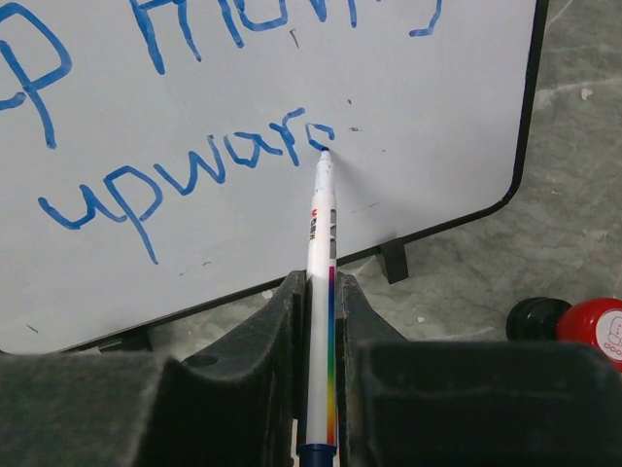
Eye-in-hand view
> What is the depth value of the spot at pixel 63,67 (inches)?
approx. 5.9 inches
> Who is nearer to the camera, the spot at pixel 295,245 or the spot at pixel 25,85?
the spot at pixel 25,85
> Give an estimate of the distance between the spot at pixel 295,245 and the spot at pixel 224,353. (in inches)
approx. 5.6 inches
> Estimate the real-world distance between the spot at pixel 180,41 and the spot at pixel 479,35. (in inches)
approx. 4.3 inches
> The spot at pixel 492,205 and the spot at pixel 479,35: which of them is farther from the lens?
the spot at pixel 492,205
> Of the two, the spot at pixel 180,41 and the spot at pixel 224,353, which one is farther back?
the spot at pixel 180,41
